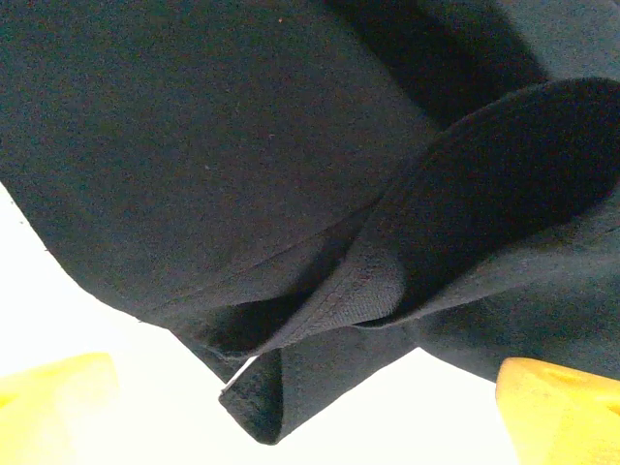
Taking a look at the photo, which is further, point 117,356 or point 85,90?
point 117,356

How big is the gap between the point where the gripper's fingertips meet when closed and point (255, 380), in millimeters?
81

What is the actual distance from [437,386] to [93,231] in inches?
8.23

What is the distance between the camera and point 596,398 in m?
0.07

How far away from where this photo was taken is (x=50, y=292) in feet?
0.43

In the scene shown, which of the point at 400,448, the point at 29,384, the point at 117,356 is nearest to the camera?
the point at 29,384

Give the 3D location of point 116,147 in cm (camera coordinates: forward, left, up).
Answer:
(12.4, 6.1, 2.9)

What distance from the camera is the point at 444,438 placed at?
0.25m

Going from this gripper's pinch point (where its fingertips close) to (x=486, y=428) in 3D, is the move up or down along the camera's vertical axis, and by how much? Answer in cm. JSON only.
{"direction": "down", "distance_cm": 10.4}

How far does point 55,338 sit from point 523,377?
0.483 feet

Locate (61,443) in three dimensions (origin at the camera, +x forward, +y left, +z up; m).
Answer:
(0.075, 0.048, -0.041)

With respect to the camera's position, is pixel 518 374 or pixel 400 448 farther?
pixel 400 448

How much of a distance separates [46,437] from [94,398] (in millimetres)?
15

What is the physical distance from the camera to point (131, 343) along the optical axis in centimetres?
14.7

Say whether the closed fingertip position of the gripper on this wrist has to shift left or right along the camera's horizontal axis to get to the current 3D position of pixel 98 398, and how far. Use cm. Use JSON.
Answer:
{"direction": "left", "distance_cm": 4.8}

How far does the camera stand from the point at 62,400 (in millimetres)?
75

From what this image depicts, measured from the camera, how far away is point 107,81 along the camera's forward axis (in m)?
0.12

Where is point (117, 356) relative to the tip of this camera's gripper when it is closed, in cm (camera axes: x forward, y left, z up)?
(5.2, 7.2, -1.2)

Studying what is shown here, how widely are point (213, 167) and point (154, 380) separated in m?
0.09

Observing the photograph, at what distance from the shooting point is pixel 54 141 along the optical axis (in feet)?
0.40

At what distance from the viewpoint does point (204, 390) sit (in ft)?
0.54

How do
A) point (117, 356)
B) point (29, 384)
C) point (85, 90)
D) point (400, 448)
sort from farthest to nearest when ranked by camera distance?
point (400, 448)
point (117, 356)
point (85, 90)
point (29, 384)

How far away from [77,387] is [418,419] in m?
0.21

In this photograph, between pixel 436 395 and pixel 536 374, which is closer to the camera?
pixel 536 374

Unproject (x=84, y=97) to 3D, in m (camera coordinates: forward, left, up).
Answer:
(0.121, 0.070, 0.044)

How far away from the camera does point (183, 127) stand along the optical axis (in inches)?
5.05
